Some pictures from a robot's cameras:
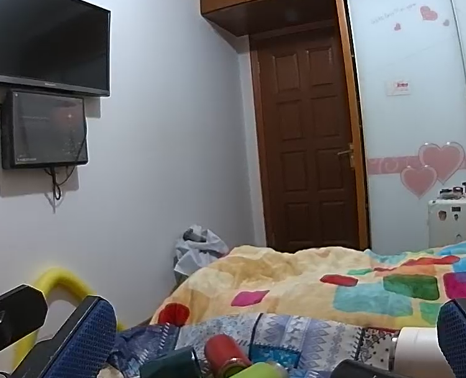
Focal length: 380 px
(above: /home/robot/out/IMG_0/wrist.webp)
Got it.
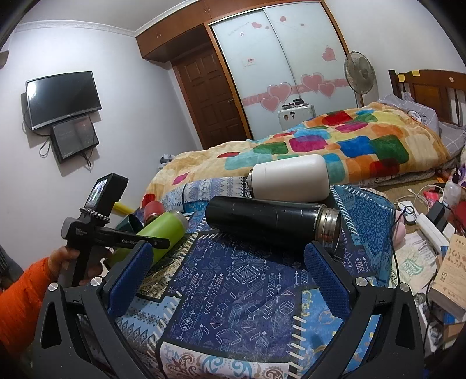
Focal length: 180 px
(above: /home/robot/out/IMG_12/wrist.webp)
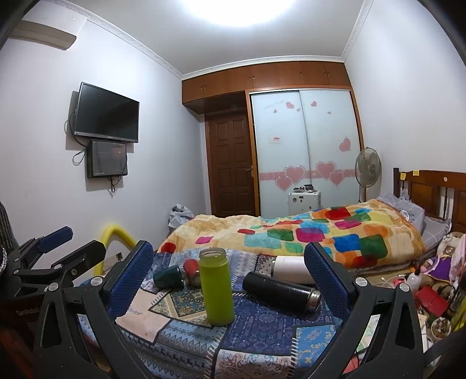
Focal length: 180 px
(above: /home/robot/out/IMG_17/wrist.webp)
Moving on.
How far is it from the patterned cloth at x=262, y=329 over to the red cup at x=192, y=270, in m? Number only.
0.29
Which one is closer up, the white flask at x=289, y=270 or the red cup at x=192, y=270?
white flask
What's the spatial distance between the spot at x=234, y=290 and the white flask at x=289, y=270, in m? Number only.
0.17
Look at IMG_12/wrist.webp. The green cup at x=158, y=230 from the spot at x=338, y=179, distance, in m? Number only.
0.55
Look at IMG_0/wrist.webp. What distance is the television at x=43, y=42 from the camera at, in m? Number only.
1.34
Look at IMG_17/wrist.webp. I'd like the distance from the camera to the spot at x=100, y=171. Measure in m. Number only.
1.12
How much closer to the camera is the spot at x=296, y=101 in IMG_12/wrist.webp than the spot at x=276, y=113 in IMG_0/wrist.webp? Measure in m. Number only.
1.57
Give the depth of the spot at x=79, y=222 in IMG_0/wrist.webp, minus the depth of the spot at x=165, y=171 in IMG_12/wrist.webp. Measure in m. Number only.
0.67
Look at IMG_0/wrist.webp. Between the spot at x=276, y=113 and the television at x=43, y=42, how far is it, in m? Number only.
2.15
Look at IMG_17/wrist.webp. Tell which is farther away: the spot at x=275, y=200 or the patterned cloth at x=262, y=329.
spot at x=275, y=200
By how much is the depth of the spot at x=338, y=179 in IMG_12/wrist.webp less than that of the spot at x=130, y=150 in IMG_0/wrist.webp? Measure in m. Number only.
1.43
